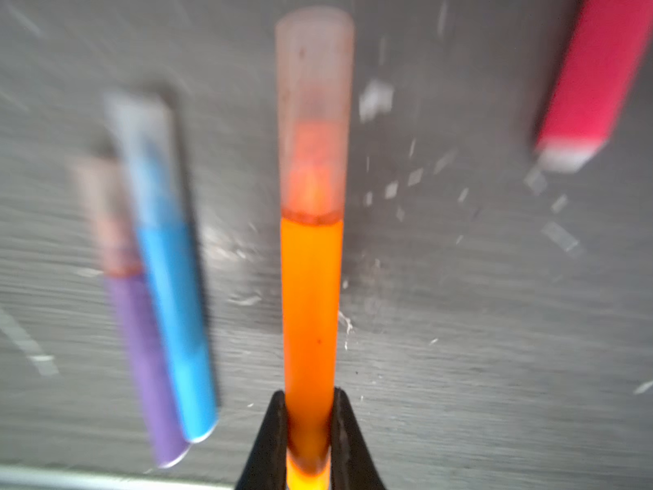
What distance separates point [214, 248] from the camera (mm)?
It's roughly 104 mm from the lens.

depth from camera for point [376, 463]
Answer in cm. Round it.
15 cm.

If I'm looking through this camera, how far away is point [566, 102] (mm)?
Its depth is about 85 mm.

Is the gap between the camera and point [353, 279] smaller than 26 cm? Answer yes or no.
yes

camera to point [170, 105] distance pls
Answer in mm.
Maybe 86 mm.

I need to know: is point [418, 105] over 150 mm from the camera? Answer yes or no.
no

